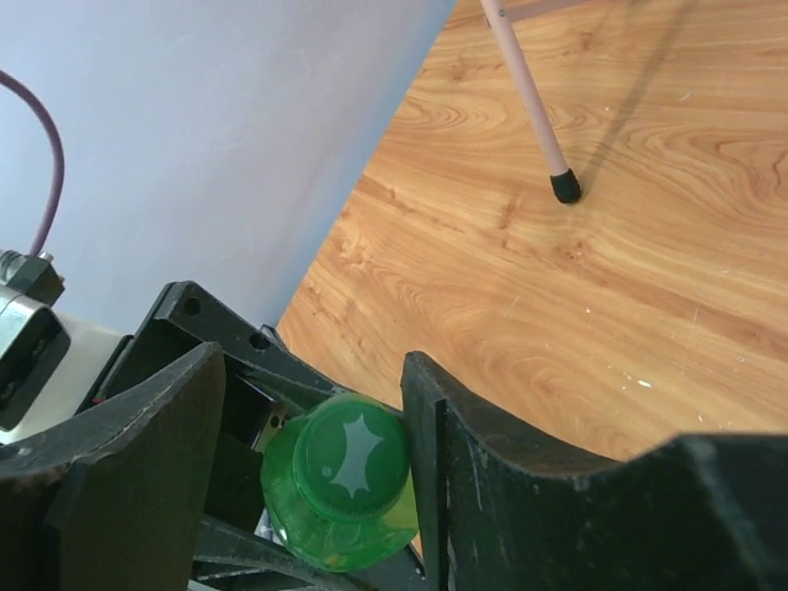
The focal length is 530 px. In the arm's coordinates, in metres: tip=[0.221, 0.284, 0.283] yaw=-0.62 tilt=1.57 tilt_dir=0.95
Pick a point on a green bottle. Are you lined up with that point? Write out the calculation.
Green bottle: at (335, 468)
Going straight down, the gripper lands at: (726, 527)
Error right in the image ≈ 0.002 m
Error up in the image ≈ -0.032 m (measured in the arm's xy plane; from this camera angle, the point appears above the landing spot)
Image right, in the arm's axes = (cos(yaw), sin(yaw)) = (cos(-0.62), sin(-0.62)) = (0.814, -0.581)
Image up, in the arm's axes = (-sin(yaw), cos(yaw)) = (0.581, 0.814)
Move = error right × image right + error up × image up = 0.002 × (0.814, -0.581) + (-0.032) × (0.581, 0.814) = (-0.017, -0.027) m
Target = tip + move = (0.221, 0.284) + (-0.017, -0.027) = (0.204, 0.257) m
Length of the move = √((-0.017)² + (-0.027)²) = 0.032 m
Lined up (within 0.02 m)? 0.032 ≥ 0.02, so no
